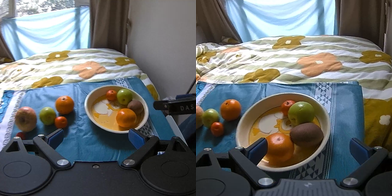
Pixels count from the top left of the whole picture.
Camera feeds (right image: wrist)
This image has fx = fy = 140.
The kiwi @ (306,134) has a width of 6 centimetres.
Seen from the camera, the small mandarin @ (287,106) lies at a depth of 33 centimetres.
Between the blue patterned cloth @ (344,110) and the green apple @ (301,111), the one lying at greater depth is the blue patterned cloth.
